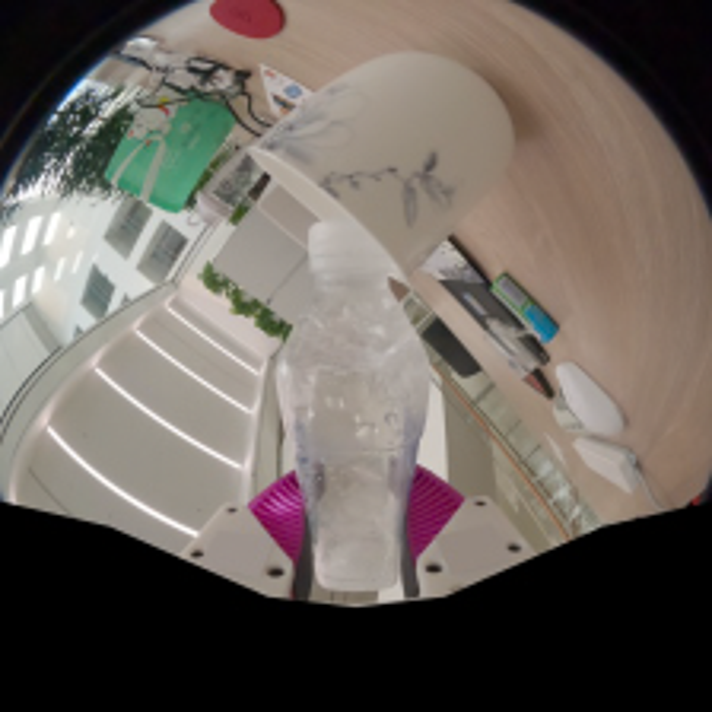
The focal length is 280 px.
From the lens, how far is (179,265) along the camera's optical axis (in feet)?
17.76

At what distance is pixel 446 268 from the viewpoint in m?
0.39

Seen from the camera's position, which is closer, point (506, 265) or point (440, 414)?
point (506, 265)

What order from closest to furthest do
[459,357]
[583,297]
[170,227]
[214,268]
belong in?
[583,297]
[459,357]
[214,268]
[170,227]

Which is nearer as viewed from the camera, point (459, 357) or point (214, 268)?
point (459, 357)

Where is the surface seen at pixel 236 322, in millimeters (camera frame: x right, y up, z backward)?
(-3220, 838, -6886)

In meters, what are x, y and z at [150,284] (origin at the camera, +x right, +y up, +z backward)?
(-5.189, 1.747, -5.350)

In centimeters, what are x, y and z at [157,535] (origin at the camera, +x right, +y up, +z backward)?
(-209.8, -190.0, -177.8)

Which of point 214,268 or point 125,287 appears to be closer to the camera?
point 214,268

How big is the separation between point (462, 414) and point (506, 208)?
4378 millimetres

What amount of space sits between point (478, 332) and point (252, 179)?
0.60m

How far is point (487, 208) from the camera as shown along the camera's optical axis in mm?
189

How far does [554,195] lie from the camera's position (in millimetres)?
108

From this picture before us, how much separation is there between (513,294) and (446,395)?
4.15 meters

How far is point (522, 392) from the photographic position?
28.28 inches

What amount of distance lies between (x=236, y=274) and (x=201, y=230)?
154.35 inches

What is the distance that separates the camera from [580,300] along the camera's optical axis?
168 millimetres

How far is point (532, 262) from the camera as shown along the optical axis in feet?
0.65

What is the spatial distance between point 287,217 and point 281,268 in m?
2.01

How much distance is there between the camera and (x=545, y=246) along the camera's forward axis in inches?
6.36

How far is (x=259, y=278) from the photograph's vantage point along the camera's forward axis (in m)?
2.71

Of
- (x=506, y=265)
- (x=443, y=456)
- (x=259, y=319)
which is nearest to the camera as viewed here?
(x=506, y=265)

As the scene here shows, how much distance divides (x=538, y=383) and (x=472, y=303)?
0.19 meters
